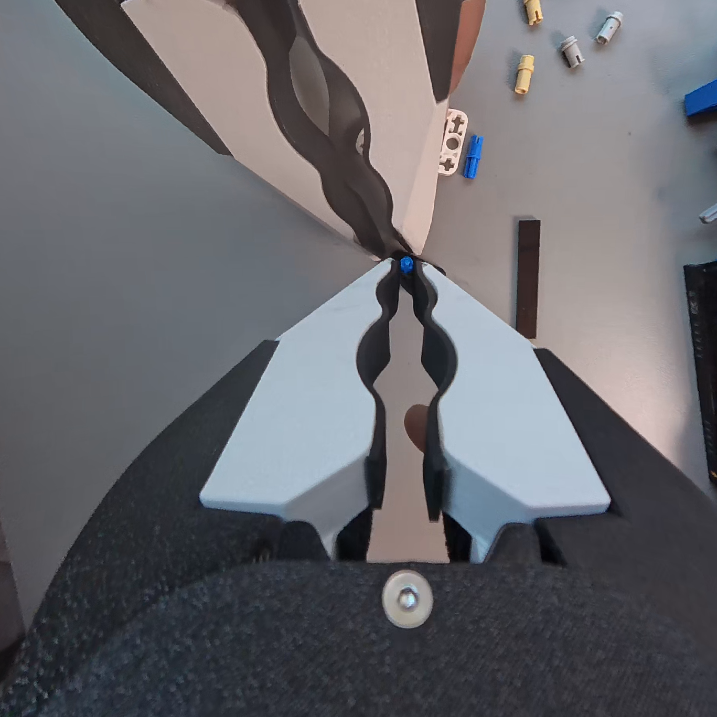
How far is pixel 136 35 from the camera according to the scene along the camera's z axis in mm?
96

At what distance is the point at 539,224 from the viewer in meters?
0.152

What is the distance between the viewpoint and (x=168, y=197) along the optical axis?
0.171 metres

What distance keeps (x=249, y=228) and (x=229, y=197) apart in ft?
0.047

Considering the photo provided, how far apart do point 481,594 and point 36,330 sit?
207mm

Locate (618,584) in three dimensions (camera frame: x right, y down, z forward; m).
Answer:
(0.034, 0.028, 0.055)

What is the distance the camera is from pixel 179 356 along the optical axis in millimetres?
190

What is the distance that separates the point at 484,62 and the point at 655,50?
0.064 meters

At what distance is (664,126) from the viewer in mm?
138

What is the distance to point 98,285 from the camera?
0.606 ft

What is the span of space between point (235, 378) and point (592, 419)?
70 millimetres

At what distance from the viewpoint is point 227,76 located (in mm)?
101

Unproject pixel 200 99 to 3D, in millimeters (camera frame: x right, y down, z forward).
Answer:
(-41, -69, 108)

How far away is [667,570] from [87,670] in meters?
0.069

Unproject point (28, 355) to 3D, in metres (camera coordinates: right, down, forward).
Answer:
(-0.135, -0.005, 0.197)

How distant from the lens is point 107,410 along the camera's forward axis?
0.657 ft

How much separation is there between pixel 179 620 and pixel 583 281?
0.164 metres

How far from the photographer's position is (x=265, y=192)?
0.165 m
